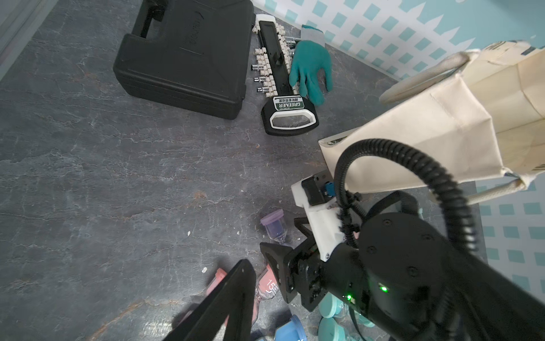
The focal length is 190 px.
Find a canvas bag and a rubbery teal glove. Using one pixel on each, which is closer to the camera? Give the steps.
Canvas bag: pixel (472, 114), depth ≈ 20.3 cm
Rubbery teal glove: pixel (311, 57), depth ≈ 41.3 cm
Compare the depths: 20.3 < 41.3
Answer: canvas bag
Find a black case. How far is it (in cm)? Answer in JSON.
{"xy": [184, 69], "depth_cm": 29.0}
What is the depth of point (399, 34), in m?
0.474
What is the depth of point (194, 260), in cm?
30.3
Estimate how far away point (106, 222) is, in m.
0.253
